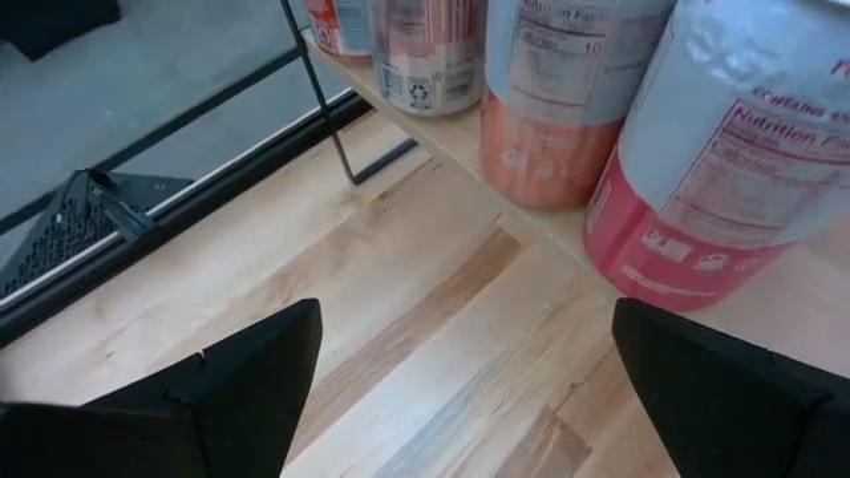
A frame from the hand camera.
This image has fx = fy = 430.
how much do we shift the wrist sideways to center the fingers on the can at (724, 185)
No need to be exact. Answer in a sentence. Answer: It's 3 in right.
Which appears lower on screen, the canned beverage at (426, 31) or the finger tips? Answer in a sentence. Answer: The finger tips are lower in the frame.
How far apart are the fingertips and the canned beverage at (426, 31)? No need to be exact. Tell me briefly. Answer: Looks like 5 in.
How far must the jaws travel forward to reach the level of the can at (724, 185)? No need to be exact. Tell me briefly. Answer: Roughly 1 in.
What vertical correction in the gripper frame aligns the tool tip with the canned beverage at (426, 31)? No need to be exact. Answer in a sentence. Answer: Shift 3 in up.
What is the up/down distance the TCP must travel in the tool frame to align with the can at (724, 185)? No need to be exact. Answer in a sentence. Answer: Offset is 1 in up.
